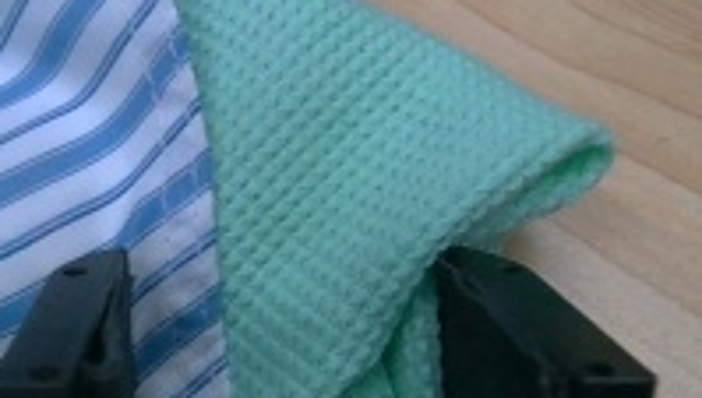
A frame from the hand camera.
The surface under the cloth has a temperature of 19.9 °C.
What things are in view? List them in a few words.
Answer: Green textured cloth, blue and white striped cloth, wooden surface, black gripper fingers
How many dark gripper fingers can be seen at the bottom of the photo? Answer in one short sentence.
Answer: Two dark gripper fingers can be seen.
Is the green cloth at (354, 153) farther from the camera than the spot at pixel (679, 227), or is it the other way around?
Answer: spot at pixel (679, 227)
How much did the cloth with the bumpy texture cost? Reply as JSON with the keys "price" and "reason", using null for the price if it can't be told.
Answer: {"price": null, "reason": "The price can't be told from the photo."}
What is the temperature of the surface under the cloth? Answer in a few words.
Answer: 19.9 °C
